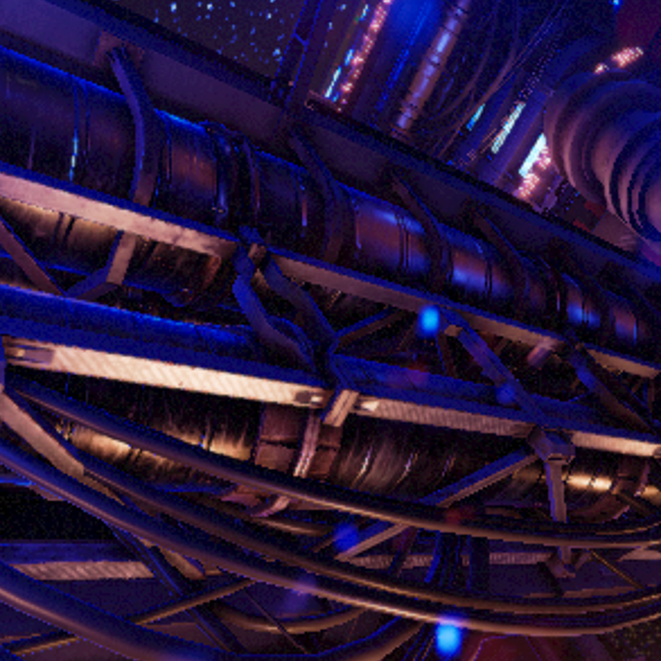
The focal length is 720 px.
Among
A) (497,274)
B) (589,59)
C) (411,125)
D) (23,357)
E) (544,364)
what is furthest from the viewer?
(411,125)

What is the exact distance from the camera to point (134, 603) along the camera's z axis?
8.22 metres

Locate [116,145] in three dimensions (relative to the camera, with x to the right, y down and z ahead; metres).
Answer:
(-1.78, -1.52, 7.02)

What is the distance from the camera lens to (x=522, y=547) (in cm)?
846

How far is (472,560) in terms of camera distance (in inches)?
245

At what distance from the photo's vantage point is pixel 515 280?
9.66 meters

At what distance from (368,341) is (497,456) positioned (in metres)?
3.58

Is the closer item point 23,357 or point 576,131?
point 23,357

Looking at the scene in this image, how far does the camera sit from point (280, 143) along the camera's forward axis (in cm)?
912

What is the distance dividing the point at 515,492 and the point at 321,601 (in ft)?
11.0

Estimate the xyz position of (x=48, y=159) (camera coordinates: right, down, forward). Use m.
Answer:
(-2.24, -1.32, 6.70)

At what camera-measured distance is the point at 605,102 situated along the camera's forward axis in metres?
20.2

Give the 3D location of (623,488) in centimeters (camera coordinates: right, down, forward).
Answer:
(374, 200, 854)

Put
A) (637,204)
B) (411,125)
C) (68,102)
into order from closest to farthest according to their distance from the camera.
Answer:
(68,102), (637,204), (411,125)

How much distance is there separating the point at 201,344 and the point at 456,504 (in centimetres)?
280

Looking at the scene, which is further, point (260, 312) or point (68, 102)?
point (68, 102)

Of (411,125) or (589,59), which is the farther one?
(411,125)

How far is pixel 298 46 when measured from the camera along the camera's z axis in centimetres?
928

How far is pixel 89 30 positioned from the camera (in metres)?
7.90

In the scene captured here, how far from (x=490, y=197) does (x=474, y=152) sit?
30119mm

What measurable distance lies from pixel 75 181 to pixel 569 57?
37.9 metres

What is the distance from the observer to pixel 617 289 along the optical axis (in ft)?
43.0

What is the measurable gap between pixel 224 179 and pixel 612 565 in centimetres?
664
